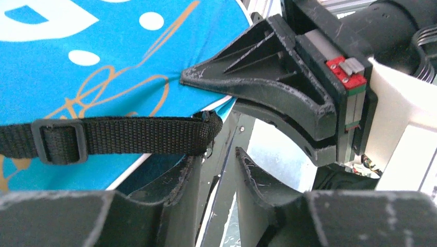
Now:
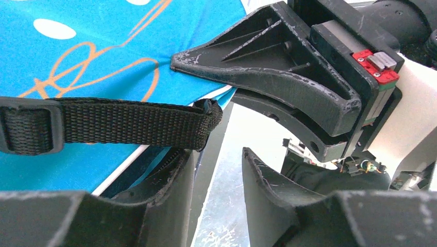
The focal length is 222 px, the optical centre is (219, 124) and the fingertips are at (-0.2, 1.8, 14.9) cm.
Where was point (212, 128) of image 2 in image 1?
[213, 136]
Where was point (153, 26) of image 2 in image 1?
[165, 47]
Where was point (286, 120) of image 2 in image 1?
[282, 126]
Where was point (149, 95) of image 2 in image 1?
[158, 108]
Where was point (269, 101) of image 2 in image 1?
[265, 108]
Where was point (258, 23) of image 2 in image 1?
[258, 35]
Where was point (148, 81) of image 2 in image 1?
[158, 95]
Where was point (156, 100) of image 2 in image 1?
[163, 113]
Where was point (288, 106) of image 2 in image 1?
[280, 113]
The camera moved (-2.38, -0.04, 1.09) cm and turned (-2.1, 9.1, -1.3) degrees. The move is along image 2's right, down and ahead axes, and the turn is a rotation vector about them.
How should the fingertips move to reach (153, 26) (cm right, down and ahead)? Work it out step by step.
Same point in image 1: (165, 47)
Lens distortion: small
Corrected for the turn = (165, 47) rotated by (2.1, -9.1, 1.3) degrees = (127, 32)
Parallax in x = 127 − 153 = -26 px
Pixels from centre = 127 − 219 = -92 px
Depth = (focal length × move right − pixels from centre × move ahead) / parallax = (222 × (-2.38) − (-92) × 1.09) / (-26) = (-528.36 − (-100.28)) / (-26) = -428.08 / (-26) = 16.5 cm
Right of the camera = (x − centre x) × depth / focal length = (153 − 219) × 16.5 / 222 = -4.9 cm
Down from the camera = (y − centre y) × depth / focal length = (26 − 124) × 16.5 / 222 = -7.3 cm
Offset = (right, down, depth) − fingertips = (-4.9, -7.3, 16.5) − (-0.2, 1.8, 14.9) = (-4.7, -9.1, 1.6) cm
Would closing now pinch that exact spot? no
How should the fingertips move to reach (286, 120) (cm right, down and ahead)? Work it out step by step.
Same point in image 1: (282, 126)
Lens distortion: small
Corrected for the turn = (282, 126) rotated by (2.1, -9.1, 1.3) degrees = (245, 119)
Parallax in x = 245 − 286 = -41 px
Pixels from centre = 245 − 219 = 26 px
Depth = (focal length × move right − pixels from centre × move ahead) / parallax = (222 × (-2.38) − 26 × 1.09) / (-41) = (-528.36 − 28.34) / (-41) = -556.7 / (-41) = 13.6 cm
Right of the camera = (x − centre x) × depth / focal length = (286 − 219) × 13.6 / 222 = 4.1 cm
Down from the camera = (y − centre y) × depth / focal length = (120 − 124) × 13.6 / 222 = -0.2 cm
Offset = (right, down, depth) − fingertips = (4.1, -0.2, 13.6) − (-0.2, 1.8, 14.9) = (4.3, -2.0, -1.3) cm
Would closing now pinch that exact spot? no
